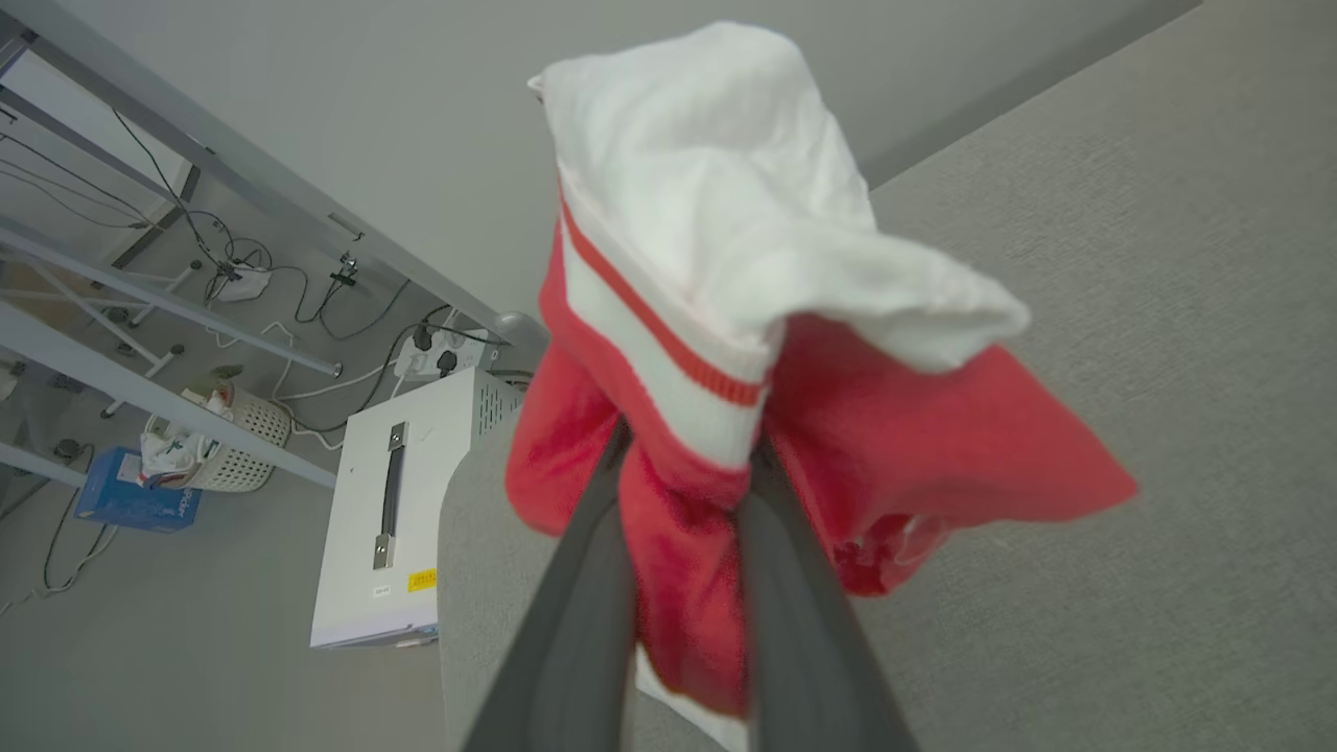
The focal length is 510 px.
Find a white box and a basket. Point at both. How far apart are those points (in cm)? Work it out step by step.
White box: pixel (373, 602), depth ≈ 61.5 cm
Basket: pixel (234, 473), depth ≈ 104.5 cm
Offset in the image plane ≈ 55.8 cm
Depth offset = 104.5 - 61.5 = 43.0 cm
Total distance = √(offset in the image plane² + depth offset²) = √(55.8² + 43.0²) = 70.4 cm
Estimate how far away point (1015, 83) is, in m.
0.522
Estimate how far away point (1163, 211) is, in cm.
25.5
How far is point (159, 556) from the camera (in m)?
1.196
